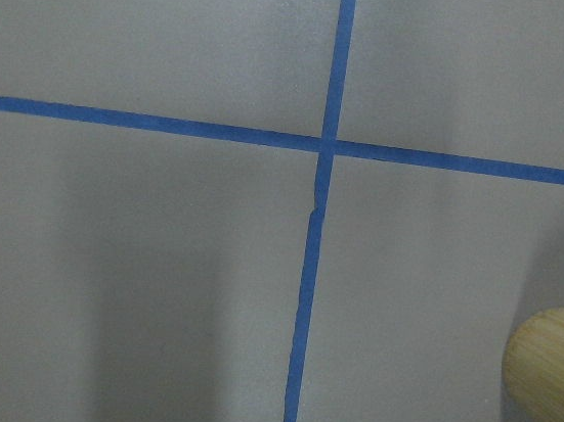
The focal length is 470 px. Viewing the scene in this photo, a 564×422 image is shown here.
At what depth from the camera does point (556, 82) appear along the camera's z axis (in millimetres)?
322

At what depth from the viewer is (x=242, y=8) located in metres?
0.320

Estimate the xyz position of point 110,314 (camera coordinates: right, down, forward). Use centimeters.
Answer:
(-11.8, 7.1, 32.4)

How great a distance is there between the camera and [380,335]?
0.325 metres

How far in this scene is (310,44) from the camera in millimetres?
321

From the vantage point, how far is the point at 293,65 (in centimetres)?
32.1

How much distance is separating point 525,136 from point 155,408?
0.315m

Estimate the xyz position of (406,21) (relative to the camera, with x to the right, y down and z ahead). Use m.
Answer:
(0.084, -0.127, 0.321)

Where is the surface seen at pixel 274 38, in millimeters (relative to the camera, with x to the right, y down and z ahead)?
(-5, -116, 320)

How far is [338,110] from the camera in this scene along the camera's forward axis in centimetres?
32.2

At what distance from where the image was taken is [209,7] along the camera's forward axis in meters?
0.320

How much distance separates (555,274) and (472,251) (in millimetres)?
60

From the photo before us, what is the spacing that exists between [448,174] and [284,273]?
0.131 meters

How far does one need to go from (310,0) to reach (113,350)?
0.274 meters

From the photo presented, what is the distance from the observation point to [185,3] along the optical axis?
12.59 inches

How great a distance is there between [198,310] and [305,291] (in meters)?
0.075

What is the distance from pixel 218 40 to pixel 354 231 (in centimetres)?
15.8

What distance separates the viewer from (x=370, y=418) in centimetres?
32.6
